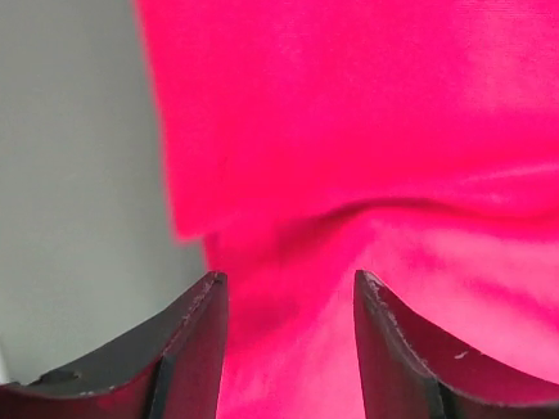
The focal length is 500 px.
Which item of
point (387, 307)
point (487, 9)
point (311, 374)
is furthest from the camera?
point (311, 374)

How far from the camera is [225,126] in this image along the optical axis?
175mm

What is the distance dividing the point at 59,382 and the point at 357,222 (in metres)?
0.124

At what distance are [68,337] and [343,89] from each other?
0.151 metres

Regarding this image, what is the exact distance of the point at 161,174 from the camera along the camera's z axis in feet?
0.601

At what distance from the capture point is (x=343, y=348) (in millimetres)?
198

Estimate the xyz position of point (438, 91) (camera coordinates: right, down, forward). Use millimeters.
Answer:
(52, -38, 162)

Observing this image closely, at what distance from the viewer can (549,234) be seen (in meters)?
0.171

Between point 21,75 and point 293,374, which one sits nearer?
point 21,75

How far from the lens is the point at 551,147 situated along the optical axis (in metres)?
0.162

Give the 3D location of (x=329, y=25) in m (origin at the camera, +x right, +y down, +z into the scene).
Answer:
(0.016, -0.059, 0.161)

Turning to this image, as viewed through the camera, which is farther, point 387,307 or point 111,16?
point 111,16

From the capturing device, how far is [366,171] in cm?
17.2

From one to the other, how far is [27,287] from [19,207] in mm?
34

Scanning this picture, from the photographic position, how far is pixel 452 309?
0.186m

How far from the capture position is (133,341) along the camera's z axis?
91mm

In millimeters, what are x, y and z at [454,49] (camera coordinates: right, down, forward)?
(55, -51, 159)

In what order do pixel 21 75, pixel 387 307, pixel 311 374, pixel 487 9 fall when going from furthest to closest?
pixel 311 374, pixel 21 75, pixel 487 9, pixel 387 307

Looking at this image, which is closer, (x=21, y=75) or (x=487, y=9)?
(x=487, y=9)

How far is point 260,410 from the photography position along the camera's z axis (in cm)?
21.0

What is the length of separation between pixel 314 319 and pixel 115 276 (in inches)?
3.16

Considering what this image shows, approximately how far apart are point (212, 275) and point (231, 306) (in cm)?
5.9
